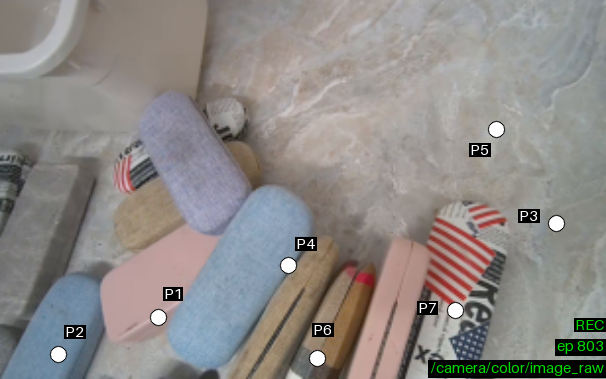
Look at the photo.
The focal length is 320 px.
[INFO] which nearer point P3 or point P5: Point P3.
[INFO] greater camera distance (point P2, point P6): Point P2.
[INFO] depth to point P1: 31 centimetres.
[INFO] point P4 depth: 25 centimetres.
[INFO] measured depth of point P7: 22 centimetres.
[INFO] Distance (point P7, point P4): 13 centimetres.
